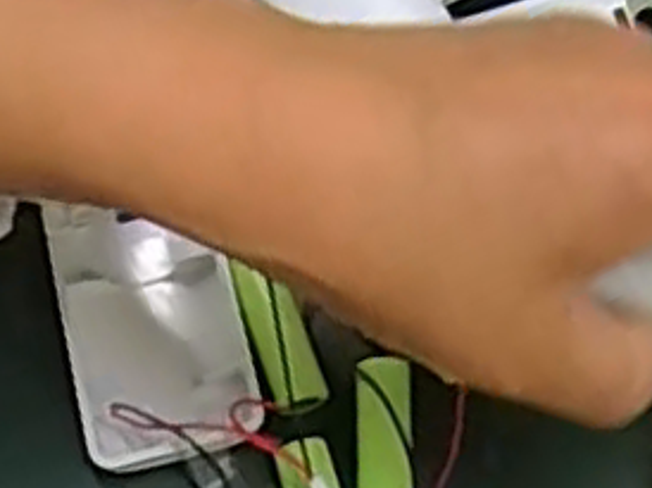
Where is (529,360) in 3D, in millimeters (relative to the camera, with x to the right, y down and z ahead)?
(40, 23, 277)

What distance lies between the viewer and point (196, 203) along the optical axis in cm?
26.8

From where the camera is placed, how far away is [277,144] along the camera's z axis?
0.860 ft

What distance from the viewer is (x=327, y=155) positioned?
0.26 metres

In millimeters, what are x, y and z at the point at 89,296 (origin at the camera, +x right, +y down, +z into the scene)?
(-64, 14, 386)

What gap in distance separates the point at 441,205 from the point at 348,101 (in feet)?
0.09

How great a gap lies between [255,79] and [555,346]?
0.255ft

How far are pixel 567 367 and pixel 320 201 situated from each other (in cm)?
6.1

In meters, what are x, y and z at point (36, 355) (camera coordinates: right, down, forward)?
(-0.077, 0.030, 0.384)

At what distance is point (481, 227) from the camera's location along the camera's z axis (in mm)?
262

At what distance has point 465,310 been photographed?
271mm

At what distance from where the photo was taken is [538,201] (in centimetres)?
26.2

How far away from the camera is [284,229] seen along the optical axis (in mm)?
266

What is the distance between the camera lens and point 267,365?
36.5 centimetres

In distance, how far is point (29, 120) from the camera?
265mm

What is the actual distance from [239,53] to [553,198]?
65mm
